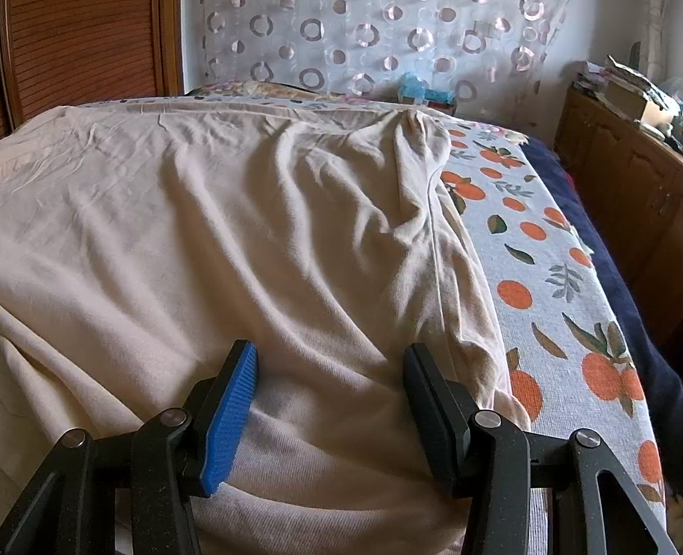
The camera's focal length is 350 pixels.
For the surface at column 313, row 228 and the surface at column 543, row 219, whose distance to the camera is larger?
The surface at column 543, row 219.
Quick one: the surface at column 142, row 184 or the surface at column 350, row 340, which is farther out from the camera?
The surface at column 142, row 184.
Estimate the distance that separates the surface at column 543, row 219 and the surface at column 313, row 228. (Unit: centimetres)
Approx. 16.9 cm.
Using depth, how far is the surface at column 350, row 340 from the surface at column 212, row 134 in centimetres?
Approx. 22.0 cm.
